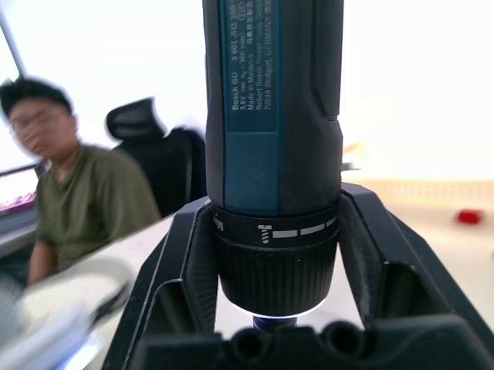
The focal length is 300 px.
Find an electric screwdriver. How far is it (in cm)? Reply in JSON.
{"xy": [275, 140], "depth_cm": 7.0}
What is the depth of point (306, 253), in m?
0.079
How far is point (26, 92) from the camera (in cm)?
85.2
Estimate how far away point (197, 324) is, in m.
0.066
